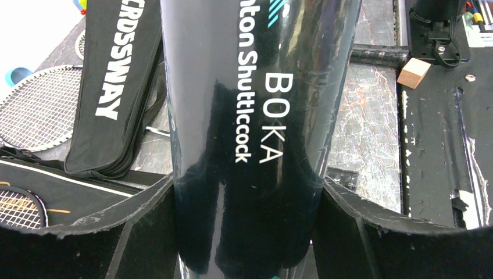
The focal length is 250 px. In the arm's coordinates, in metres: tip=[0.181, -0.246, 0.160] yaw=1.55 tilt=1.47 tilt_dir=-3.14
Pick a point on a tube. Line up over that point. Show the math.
Tube: at (257, 52)
Where the gripper would land: (247, 171)
Gap right in the picture: about 0.024 m
Gap up in the picture: about -0.009 m, ignoring height (the point only appears above the landing spot because of the viewpoint)
Picture right, in the arm's axes = (cos(yaw), sin(yaw)) = (cos(1.55), sin(1.55)) = (0.021, 1.000)
Picture up, in the arm's axes = (-sin(yaw), cos(yaw)) = (-1.000, 0.021)
Move = gap right * picture right + gap up * picture up = 0.024 * (0.021, 1.000) + (-0.009) * (-1.000, 0.021) = (0.010, 0.024) m
Goal = tip + move = (0.181, -0.246) + (0.010, 0.024) = (0.191, -0.222) m
Length of the move = sqrt(0.010^2 + 0.024^2) = 0.026 m
Lined up already (within 0.02 m)? 0.026 >= 0.02, so no
